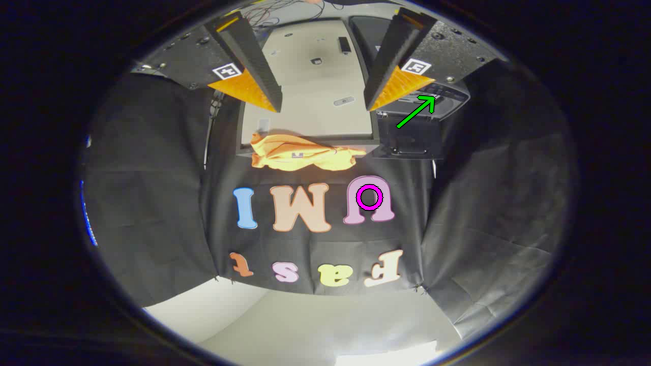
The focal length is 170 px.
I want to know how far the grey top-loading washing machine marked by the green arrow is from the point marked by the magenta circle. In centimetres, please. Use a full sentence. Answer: The distance of the grey top-loading washing machine marked by the green arrow from the point marked by the magenta circle is about 67.8 cm.
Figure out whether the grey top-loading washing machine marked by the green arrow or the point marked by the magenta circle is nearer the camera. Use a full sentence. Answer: In the depth comparison of the point marked by the magenta circle and the grey top-loading washing machine marked by the green arrow, the closer one is the grey top-loading washing machine marked by the green arrow.
